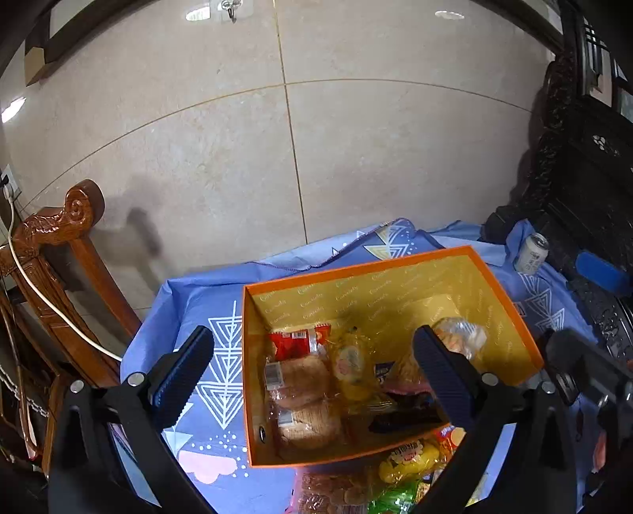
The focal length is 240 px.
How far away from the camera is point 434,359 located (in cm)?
8.5

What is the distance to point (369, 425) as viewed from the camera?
0.24m

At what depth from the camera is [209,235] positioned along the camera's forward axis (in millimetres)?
409

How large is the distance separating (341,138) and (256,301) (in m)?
0.26

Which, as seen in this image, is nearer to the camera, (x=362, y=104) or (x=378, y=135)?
(x=362, y=104)

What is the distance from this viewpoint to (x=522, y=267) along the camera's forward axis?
37.6cm

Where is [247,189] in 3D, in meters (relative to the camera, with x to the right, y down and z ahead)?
(-0.103, -0.111, 0.361)

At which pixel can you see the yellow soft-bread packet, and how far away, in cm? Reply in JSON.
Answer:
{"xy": [350, 365], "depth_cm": 24.2}

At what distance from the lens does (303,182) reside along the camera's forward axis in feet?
1.21

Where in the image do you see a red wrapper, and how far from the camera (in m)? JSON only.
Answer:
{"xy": [300, 342], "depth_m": 0.327}

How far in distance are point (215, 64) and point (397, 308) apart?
456 mm

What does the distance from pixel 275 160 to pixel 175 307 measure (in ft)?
1.00

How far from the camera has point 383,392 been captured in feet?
0.79

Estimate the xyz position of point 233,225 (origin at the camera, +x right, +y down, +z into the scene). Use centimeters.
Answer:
(-13.8, -6.0, 40.4)

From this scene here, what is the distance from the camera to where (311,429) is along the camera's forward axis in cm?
24.6

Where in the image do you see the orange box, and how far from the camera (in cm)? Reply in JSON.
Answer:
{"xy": [395, 263], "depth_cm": 31.1}

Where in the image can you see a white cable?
(43,300)

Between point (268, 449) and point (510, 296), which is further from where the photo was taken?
point (510, 296)

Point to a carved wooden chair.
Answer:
(65, 225)

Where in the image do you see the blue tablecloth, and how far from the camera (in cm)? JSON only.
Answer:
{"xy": [190, 300], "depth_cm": 42.2}

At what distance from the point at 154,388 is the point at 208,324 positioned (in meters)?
0.36

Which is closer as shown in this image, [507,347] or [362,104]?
[507,347]

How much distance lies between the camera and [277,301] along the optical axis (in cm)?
32.4
